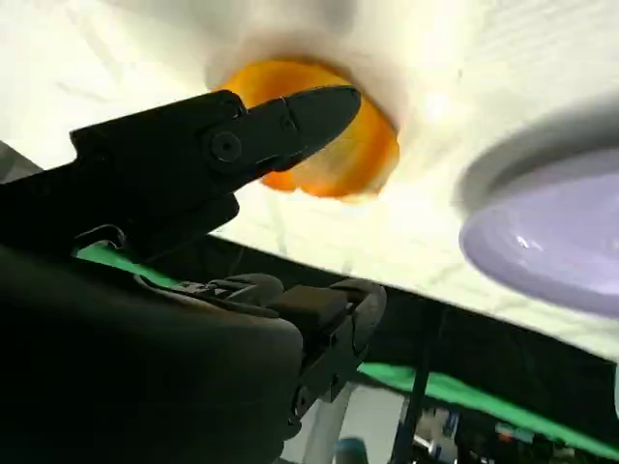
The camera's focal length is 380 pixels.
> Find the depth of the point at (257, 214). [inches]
About 16.1 inches
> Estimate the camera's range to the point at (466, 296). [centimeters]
About 43.3 centimeters
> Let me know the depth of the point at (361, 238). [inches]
About 14.5 inches
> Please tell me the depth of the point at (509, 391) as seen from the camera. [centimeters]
About 76.0 centimeters
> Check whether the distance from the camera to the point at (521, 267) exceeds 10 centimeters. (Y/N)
Y
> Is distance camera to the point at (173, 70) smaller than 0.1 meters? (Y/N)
N
